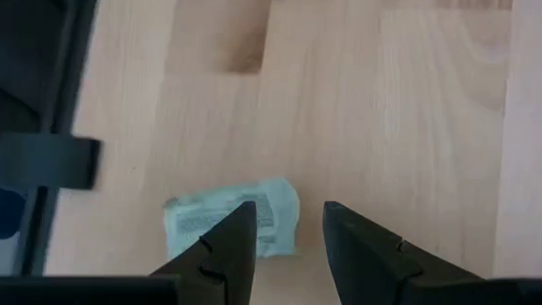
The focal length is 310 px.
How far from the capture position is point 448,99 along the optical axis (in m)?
0.119

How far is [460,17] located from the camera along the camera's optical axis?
0.400 ft

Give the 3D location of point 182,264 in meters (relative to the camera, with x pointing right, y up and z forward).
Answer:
(-0.018, -0.023, 0.061)

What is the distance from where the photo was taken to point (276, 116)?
130 mm

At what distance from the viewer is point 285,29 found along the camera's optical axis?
0.134 metres

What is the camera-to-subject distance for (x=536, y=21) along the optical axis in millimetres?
117

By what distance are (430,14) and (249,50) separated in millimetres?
74

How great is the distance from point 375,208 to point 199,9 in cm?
11.7

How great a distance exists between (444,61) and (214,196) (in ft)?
0.343

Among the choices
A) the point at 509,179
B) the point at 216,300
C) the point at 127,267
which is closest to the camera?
the point at 216,300

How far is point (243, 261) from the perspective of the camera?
7.4 centimetres

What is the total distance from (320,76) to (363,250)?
0.255 ft

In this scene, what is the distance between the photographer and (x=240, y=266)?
0.070 metres

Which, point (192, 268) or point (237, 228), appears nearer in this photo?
point (192, 268)

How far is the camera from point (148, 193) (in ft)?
0.443

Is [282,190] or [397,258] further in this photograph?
[282,190]

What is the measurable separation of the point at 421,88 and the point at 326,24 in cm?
4.6

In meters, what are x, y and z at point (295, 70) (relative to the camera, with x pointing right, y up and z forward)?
(0.010, 0.034, 0.131)

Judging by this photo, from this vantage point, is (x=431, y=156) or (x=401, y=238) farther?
(x=431, y=156)

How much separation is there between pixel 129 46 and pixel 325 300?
0.472 ft

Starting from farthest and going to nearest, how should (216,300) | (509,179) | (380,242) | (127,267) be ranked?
1. (127,267)
2. (509,179)
3. (380,242)
4. (216,300)

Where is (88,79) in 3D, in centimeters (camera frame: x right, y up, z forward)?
(-9.1, 3.6, 14.9)

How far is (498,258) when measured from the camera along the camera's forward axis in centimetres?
10.8
